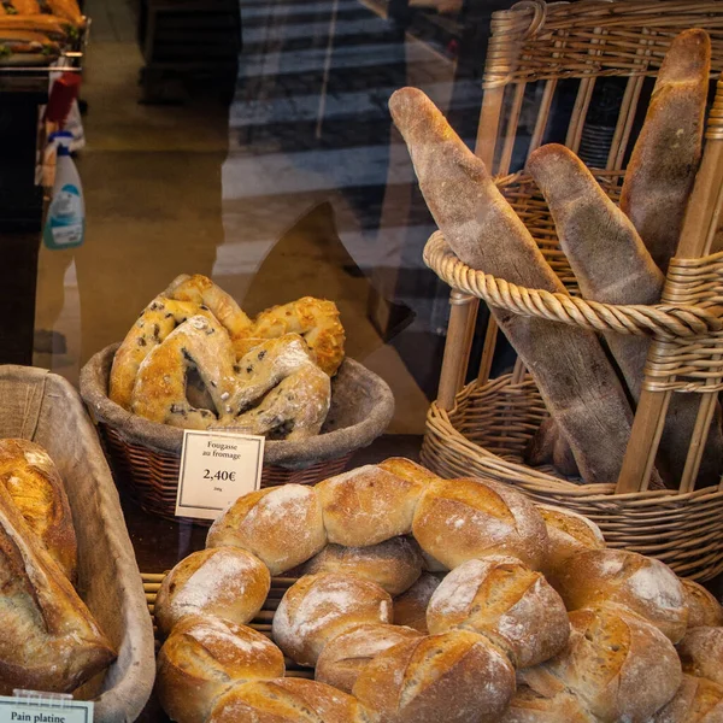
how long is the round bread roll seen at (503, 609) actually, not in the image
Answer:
0.10 meters
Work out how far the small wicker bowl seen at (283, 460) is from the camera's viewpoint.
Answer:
1.37 meters
